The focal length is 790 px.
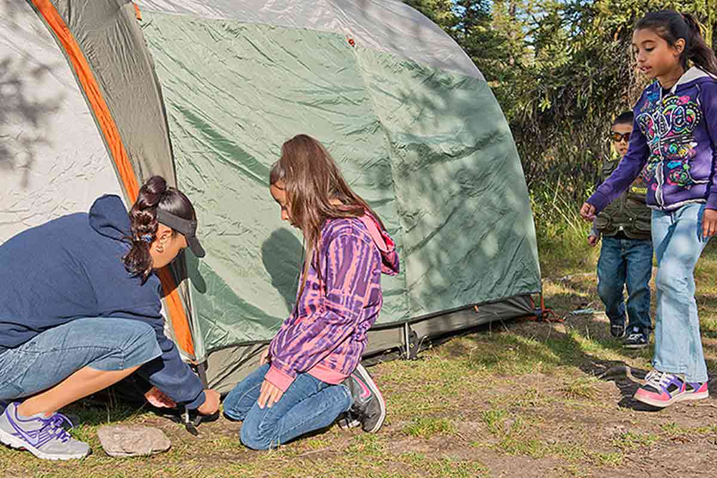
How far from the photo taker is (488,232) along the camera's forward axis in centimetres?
517

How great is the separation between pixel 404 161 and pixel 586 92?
18.2 feet

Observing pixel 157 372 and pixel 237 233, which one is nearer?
pixel 157 372

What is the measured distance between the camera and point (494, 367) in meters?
4.42

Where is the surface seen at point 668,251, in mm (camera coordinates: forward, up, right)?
(3420, -53, 1336)

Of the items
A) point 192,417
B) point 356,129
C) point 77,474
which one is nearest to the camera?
point 77,474

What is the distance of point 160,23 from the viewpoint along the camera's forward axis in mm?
3668

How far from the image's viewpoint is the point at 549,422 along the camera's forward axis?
3.42 m

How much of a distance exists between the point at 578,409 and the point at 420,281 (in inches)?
52.8

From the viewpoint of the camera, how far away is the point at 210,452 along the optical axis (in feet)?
10.3

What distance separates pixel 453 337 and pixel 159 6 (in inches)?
106

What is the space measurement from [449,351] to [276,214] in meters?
1.50

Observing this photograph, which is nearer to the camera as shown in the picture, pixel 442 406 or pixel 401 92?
pixel 442 406

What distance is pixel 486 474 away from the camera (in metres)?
2.86

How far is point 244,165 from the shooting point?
12.7 feet

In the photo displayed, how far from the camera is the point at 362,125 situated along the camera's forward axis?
4418 mm

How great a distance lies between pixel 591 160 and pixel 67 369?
793 centimetres

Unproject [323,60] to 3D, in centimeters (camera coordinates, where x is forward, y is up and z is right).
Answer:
(432, 97, -19)

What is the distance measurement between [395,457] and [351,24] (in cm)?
264

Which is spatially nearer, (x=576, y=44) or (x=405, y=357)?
(x=405, y=357)

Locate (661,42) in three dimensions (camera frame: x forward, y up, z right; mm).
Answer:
(3406, 846, 1303)

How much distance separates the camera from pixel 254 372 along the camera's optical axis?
11.4 feet

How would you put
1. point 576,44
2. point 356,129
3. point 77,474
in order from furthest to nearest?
point 576,44 → point 356,129 → point 77,474
